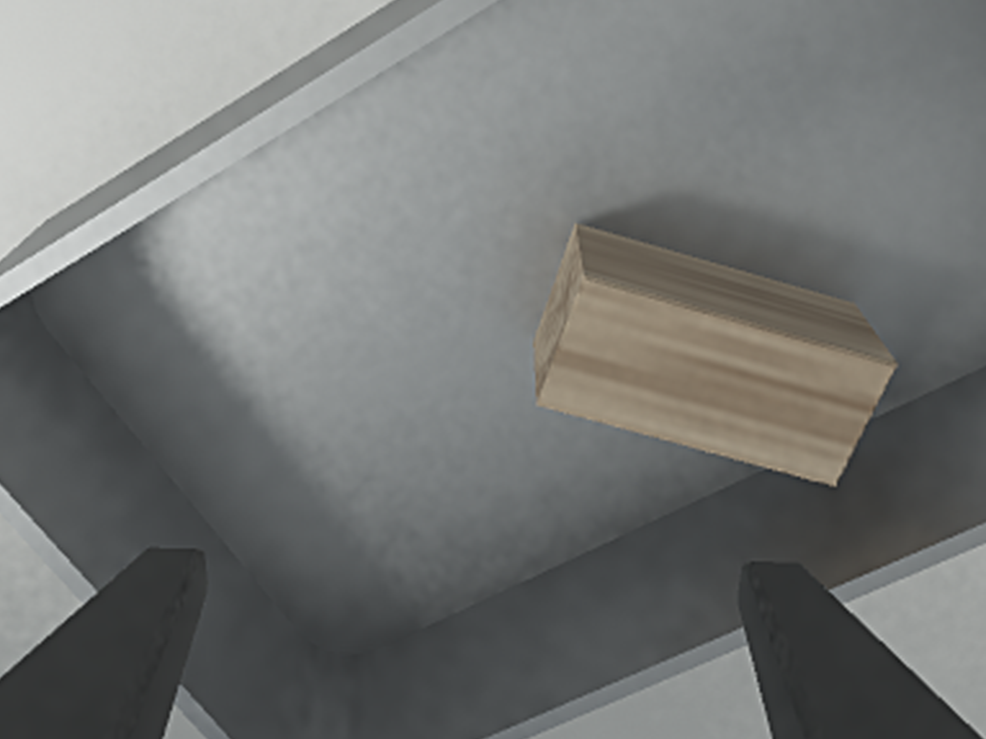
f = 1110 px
which way to nudge the arm for the tray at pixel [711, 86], left or right
right
Does the block appear on the left or right relative to the tool tip?
right
Align with the spot at pixel [150, 34]: left or right?
left
How much reach is still needed along the approach axis to get level with the block in cm?
8 cm
